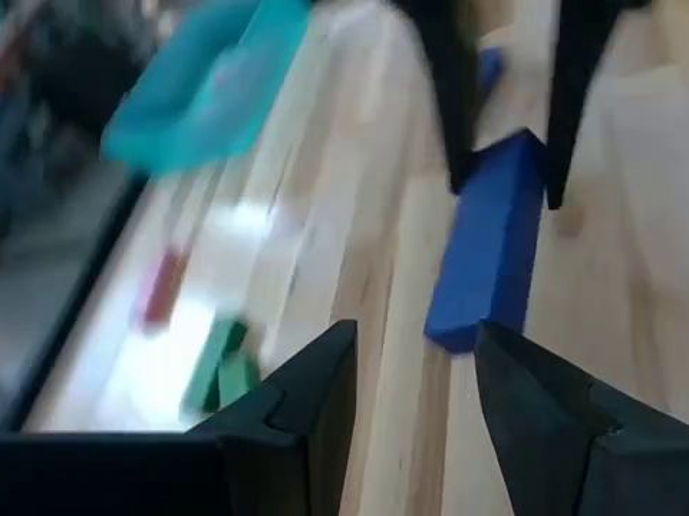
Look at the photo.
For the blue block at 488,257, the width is 0.027 m.
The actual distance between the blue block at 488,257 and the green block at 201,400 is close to 0.249 m.
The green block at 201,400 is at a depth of 0.308 m.
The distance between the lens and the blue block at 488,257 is 0.131 m.
